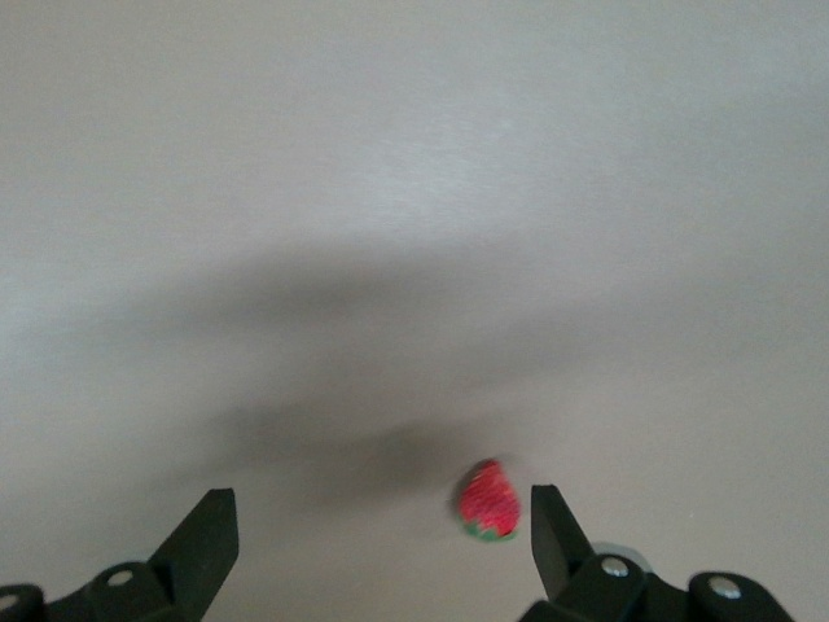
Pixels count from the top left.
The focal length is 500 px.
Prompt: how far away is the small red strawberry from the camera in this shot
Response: 23.9 cm

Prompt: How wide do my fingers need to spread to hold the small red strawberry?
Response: 2.9 cm

